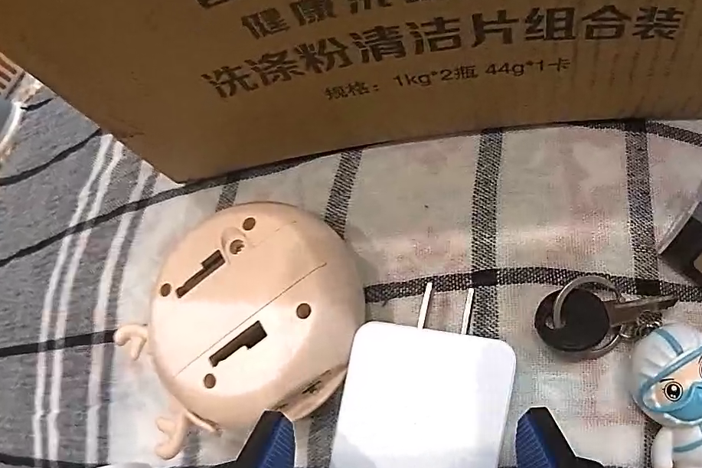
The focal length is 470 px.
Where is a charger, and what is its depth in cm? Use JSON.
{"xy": [424, 430], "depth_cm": 11.8}
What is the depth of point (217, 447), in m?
0.15
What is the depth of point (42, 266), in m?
0.20
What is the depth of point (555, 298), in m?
0.14
